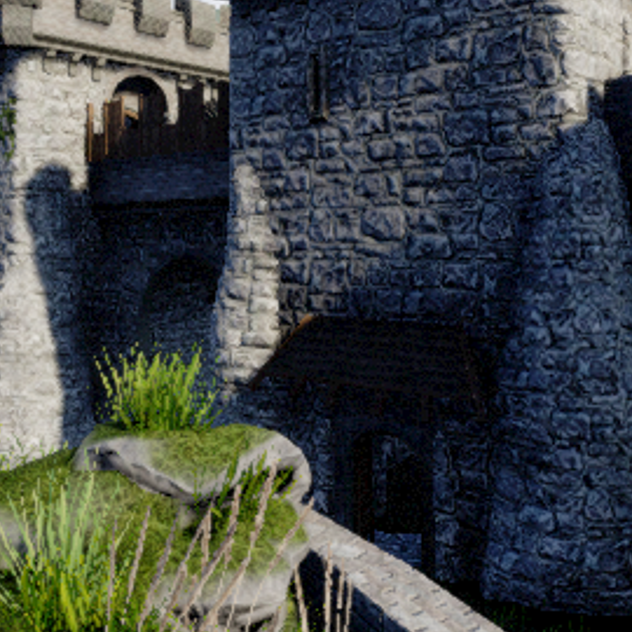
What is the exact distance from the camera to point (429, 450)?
56.4ft

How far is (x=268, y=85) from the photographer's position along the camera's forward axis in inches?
748

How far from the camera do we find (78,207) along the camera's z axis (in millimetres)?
28435

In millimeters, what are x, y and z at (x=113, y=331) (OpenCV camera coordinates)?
(-7323, 317, 29301)

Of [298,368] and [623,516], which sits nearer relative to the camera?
[623,516]

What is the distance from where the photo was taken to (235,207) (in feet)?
65.2

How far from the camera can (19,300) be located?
27007mm

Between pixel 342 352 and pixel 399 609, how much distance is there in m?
12.1

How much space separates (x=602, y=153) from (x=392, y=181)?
4.86 m

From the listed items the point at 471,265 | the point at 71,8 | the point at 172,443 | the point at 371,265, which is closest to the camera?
the point at 172,443

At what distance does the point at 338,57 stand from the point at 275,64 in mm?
2080

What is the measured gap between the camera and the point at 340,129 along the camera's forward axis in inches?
696

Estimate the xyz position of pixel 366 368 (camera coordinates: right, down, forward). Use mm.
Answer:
(1155, 1062, 17073)

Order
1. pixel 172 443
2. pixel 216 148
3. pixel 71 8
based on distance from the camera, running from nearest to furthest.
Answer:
pixel 172 443, pixel 216 148, pixel 71 8

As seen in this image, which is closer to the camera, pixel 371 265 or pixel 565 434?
pixel 565 434

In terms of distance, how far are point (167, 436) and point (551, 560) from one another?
32.7 feet

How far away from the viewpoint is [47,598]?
560 cm

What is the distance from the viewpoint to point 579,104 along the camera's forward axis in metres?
14.1

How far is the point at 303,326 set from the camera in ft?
61.3

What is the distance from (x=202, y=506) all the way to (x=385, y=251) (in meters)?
11.3

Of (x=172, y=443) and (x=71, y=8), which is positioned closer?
(x=172, y=443)

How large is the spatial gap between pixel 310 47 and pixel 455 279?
6.85 m

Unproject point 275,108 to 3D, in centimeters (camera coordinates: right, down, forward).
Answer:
(-107, -535, 1892)
